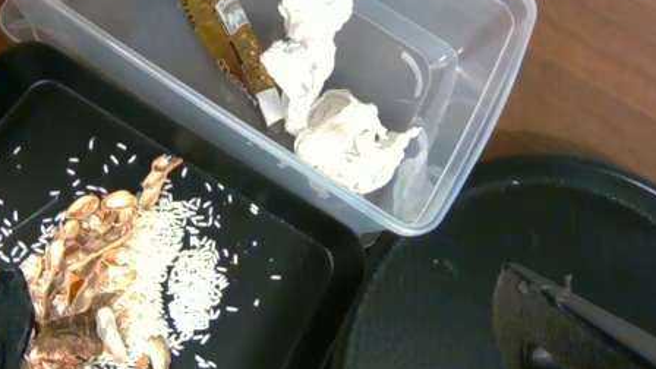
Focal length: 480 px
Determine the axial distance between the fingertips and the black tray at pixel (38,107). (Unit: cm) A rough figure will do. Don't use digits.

twenty-three centimetres

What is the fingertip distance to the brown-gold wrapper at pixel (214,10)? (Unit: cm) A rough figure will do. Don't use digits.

twenty-nine centimetres

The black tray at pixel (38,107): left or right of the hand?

left

